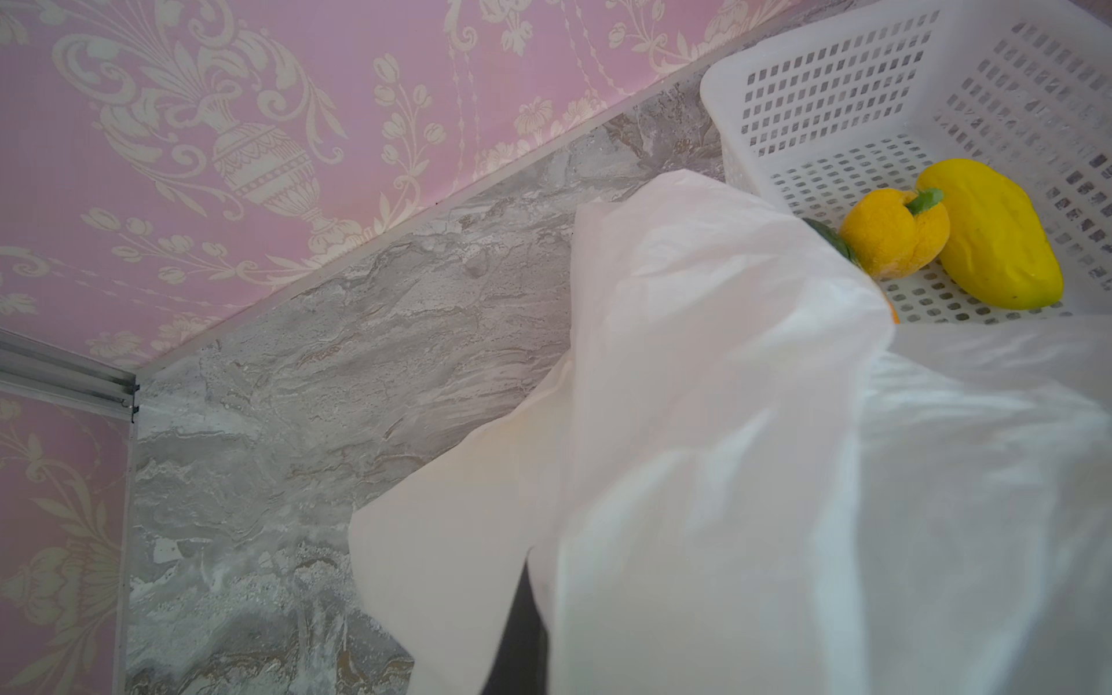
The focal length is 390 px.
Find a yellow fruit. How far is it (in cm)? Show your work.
Pixel: (897, 240)
Edge pixels: (874, 191), (924, 265)
Size in pixels = sqrt((924 - 874)^2 + (265 - 191)^2) = 89 px
Physical size: about 6.5 cm
Distance = focal length * physical size / size in pixels = 390 * 6.5 / 89 = 28.5 cm
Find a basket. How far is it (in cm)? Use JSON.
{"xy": [897, 85], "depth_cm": 37.4}
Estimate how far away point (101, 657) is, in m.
0.342
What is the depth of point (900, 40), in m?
0.346
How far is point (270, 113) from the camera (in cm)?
35.8
